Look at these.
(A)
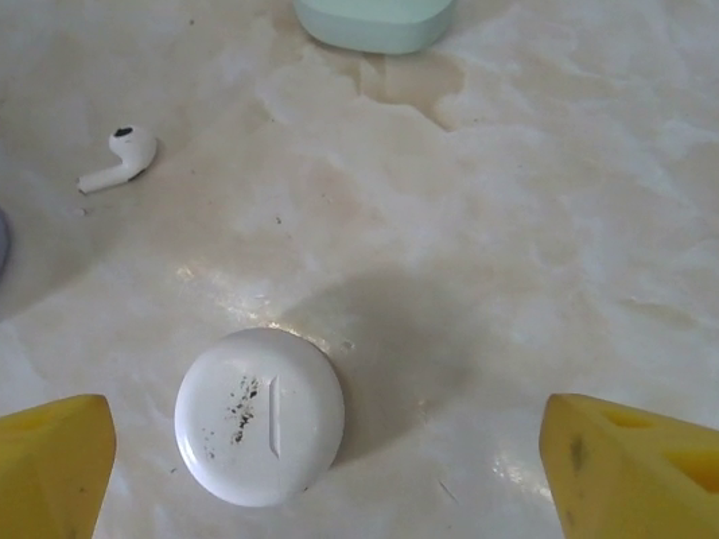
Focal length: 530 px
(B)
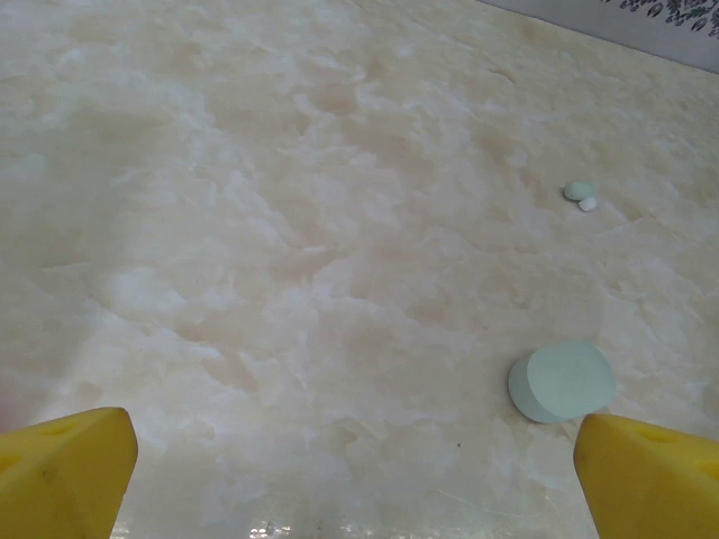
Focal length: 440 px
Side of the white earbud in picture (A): left.
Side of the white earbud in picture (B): right.
